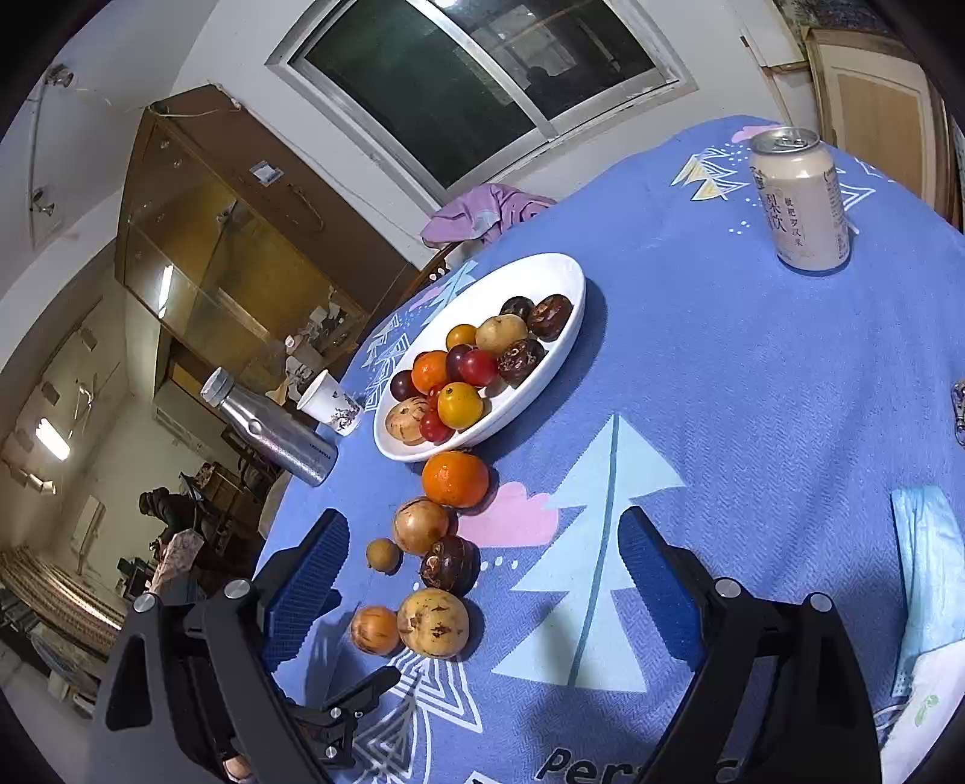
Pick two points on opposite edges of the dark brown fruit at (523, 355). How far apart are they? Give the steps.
Real span ≈ 3.9 cm
Edges: (502, 377), (538, 341)
Apparent span = √((538 − 502)² + (377 − 341)²) = 51 px
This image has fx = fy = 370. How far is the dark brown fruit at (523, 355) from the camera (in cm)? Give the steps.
Depth = focal length × real span / apparent span = 370 × 3.9 / 51 = 28.3 cm
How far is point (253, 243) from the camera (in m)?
1.118
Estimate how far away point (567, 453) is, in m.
0.237
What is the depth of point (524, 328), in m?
0.311
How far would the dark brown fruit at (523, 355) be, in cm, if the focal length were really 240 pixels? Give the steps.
Depth = focal length × real span / apparent span = 240 × 3.9 / 51 = 18.4 cm
